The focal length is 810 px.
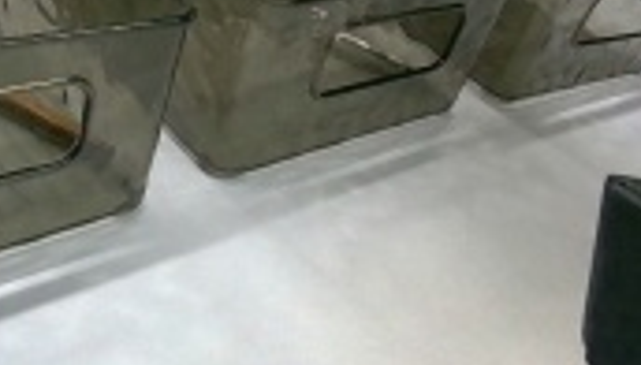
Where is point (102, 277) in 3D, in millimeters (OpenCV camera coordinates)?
(-68, 30, 246)

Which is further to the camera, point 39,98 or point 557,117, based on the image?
point 557,117

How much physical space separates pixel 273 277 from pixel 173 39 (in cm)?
8.8

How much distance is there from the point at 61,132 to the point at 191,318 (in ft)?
0.295

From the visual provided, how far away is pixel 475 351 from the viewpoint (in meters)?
0.274

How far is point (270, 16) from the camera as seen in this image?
259 mm

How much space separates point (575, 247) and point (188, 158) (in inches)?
6.34

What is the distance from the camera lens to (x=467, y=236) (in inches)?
12.77

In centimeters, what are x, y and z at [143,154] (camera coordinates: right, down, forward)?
(-5.7, -0.9, 25.6)

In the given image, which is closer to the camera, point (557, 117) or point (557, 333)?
point (557, 333)

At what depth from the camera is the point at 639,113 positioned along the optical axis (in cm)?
46.6

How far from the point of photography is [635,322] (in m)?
0.092

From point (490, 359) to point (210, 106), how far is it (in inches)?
5.05

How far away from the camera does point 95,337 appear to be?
22.7cm

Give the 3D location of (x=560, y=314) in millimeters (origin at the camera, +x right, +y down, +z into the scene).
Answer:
(85, 47, 304)

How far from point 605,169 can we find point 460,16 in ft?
0.376

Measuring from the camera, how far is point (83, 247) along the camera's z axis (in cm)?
25.2

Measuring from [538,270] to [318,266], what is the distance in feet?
0.302

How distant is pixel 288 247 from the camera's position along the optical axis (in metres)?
0.285

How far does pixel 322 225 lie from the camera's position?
301 mm
